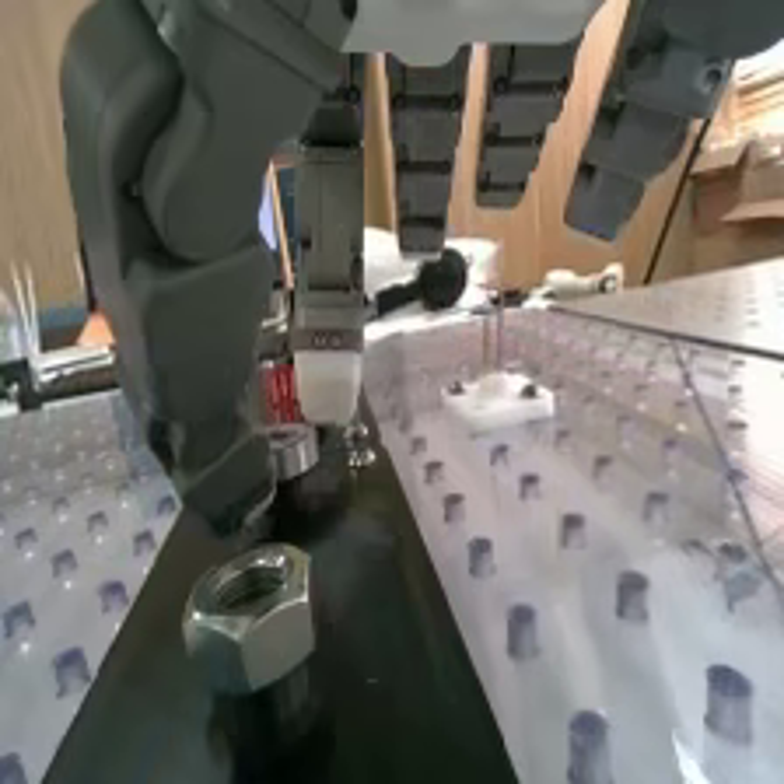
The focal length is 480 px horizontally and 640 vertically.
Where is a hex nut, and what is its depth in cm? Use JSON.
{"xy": [250, 617], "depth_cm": 6.7}
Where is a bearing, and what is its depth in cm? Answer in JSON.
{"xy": [295, 449], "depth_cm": 13.2}
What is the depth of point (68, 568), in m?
0.15
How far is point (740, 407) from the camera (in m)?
0.17
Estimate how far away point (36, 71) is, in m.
2.30
